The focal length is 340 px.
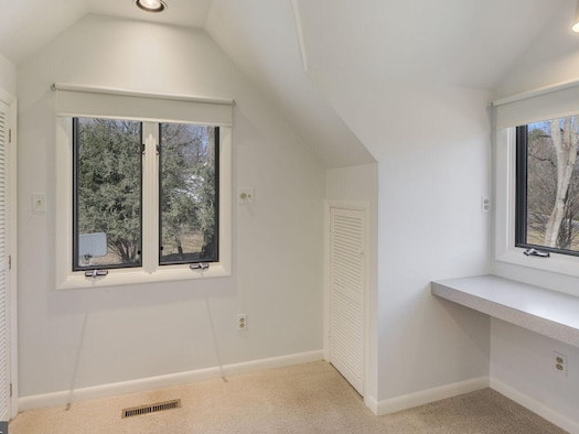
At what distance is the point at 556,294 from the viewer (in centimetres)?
207

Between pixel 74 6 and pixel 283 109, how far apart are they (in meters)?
1.46

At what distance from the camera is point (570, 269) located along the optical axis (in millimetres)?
2042

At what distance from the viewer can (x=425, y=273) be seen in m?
2.31

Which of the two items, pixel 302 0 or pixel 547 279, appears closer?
pixel 302 0

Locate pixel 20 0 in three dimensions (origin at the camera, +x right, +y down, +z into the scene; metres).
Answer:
(-1.31, -1.05, 1.62)

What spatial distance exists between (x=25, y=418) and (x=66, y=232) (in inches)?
45.6

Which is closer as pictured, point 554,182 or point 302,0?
point 302,0

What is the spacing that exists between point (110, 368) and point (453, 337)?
7.84 feet

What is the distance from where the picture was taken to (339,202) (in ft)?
8.58

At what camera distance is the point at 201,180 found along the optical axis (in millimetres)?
2607

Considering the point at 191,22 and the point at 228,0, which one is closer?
the point at 228,0

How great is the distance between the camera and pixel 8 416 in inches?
81.0

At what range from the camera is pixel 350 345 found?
2.54m

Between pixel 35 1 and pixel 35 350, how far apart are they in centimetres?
207

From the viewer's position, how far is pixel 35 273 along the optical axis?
2186mm

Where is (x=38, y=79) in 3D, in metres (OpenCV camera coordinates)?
(-1.61, -0.88, 2.15)

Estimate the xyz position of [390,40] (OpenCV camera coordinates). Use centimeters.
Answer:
(58, -101, 194)

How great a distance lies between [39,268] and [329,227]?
2054 millimetres

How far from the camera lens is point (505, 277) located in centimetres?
244

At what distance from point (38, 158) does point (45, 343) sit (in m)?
1.21
